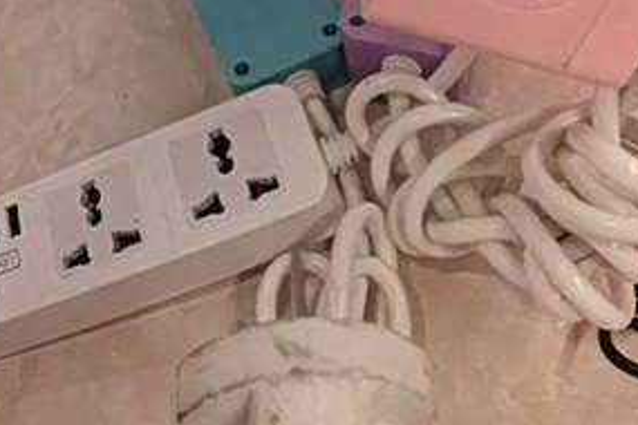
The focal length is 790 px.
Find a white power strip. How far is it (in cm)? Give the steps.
Position in the image: (198, 200)
Endpoints: (89, 160), (148, 305)
Span in pixels = √((148 - 89)² + (305 - 160)²) = 157 px
Real span ≈ 5.5 cm
Depth = focal length × real span / span in pixels = 790 × 5.5 / 157 = 27.7 cm
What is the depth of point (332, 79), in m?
0.303
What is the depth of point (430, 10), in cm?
14.4
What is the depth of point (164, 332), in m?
0.279
